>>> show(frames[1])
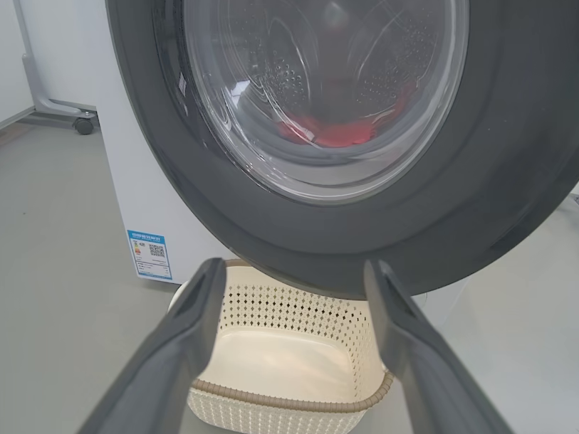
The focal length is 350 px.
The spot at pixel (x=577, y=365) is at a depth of 62.6 cm.
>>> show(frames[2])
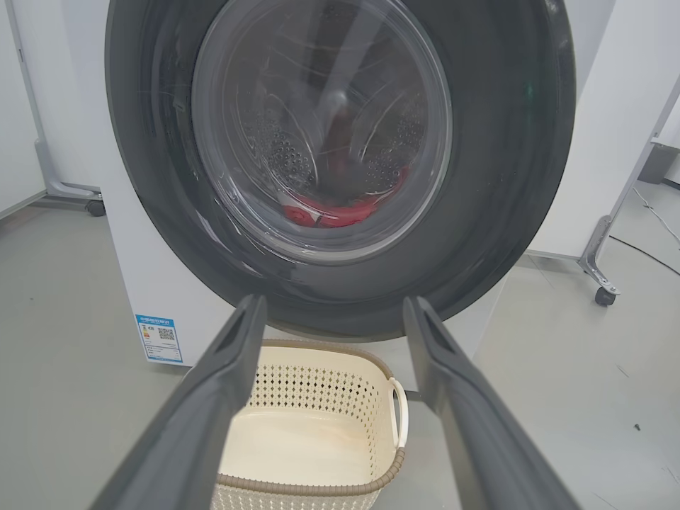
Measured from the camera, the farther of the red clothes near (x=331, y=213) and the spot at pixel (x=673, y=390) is the spot at pixel (x=673, y=390).
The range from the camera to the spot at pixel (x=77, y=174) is 113.0 cm.
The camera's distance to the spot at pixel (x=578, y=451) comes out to 59.9 cm.
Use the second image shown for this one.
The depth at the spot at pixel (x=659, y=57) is 85.0 cm.
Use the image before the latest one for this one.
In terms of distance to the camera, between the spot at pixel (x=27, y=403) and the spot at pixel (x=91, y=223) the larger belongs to the spot at pixel (x=91, y=223).
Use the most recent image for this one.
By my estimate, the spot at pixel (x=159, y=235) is 49.9 cm from the camera.
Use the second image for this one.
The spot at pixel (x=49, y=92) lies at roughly 99.8 cm from the camera.
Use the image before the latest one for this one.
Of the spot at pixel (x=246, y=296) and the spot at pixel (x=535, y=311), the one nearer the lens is the spot at pixel (x=246, y=296).
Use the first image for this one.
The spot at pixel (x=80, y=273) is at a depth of 69.8 cm.
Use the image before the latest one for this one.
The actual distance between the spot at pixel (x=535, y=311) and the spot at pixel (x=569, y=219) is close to 56.3 cm.
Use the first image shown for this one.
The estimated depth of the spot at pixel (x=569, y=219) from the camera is 110.4 cm.
